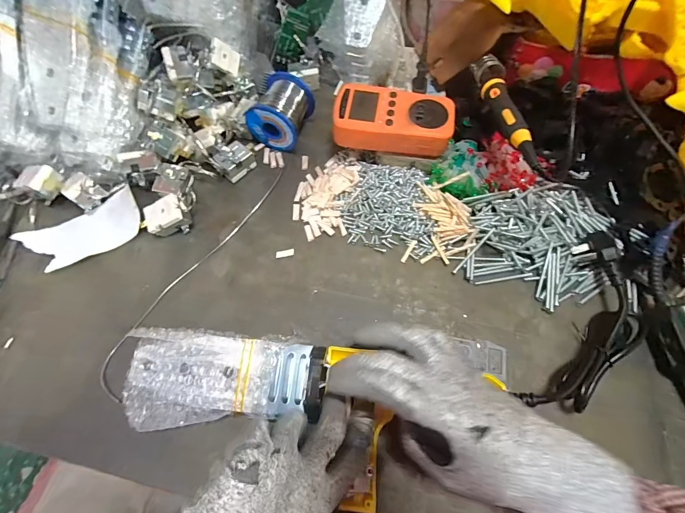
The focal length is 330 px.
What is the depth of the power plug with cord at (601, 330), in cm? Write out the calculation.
Edge pixels: (607, 232), (533, 407)
Physical size: about 18.0 cm
Apparent size = sqrt((607 - 533)^2 + (407 - 232)^2) = 190 px
Depth = focal length * physical size / apparent size = 330 * 18.0 / 190 = 31.3 cm
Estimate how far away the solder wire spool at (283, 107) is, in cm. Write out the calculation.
Edge pixels: (298, 77), (263, 144)
Physical size: about 9.2 cm
Apparent size = sqrt((298 - 263)^2 + (144 - 77)^2) = 76 px
Depth = focal length * physical size / apparent size = 330 * 9.2 / 76 = 39.9 cm
